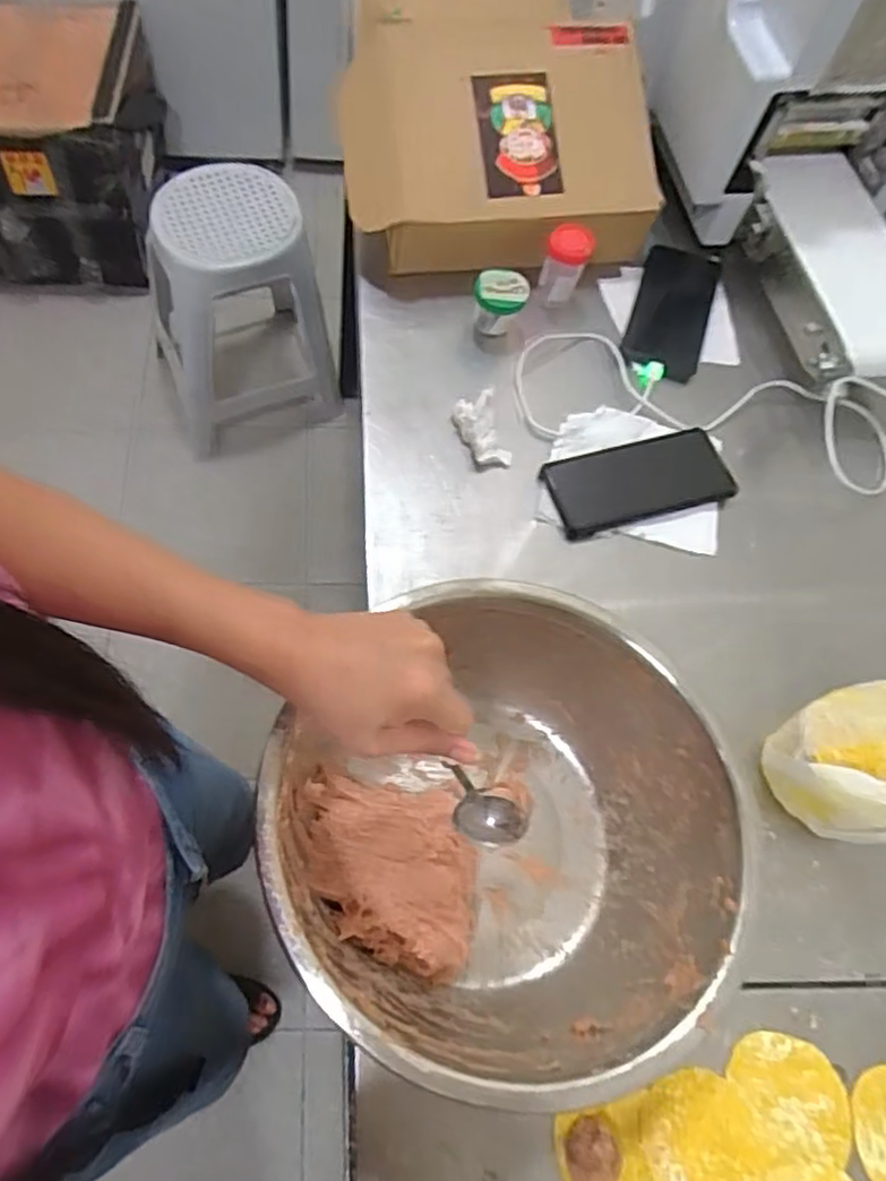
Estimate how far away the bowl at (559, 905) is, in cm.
48.1
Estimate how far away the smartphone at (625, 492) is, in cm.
66.6
